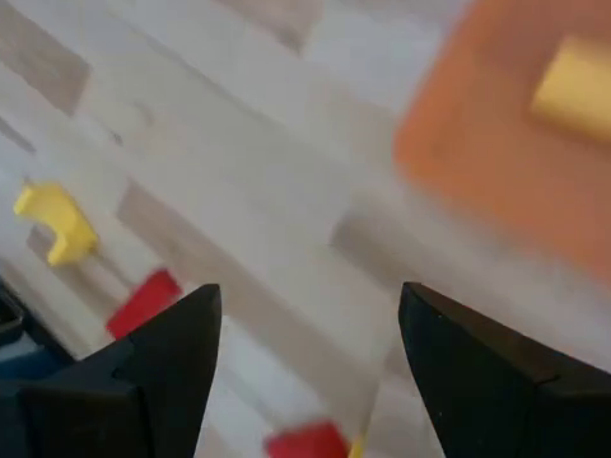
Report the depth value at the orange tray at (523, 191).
Maybe 226 millimeters.
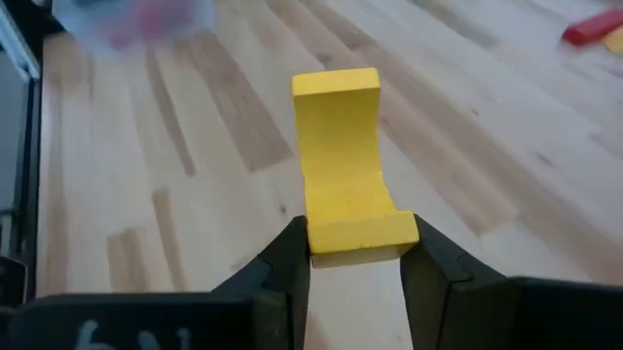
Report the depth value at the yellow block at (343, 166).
Maybe 112 millimeters.
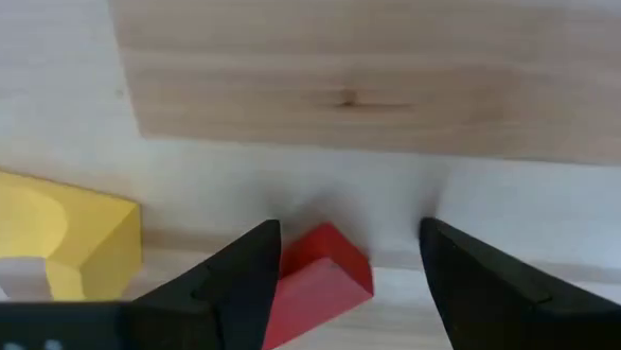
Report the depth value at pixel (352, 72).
Maybe 83 millimeters.
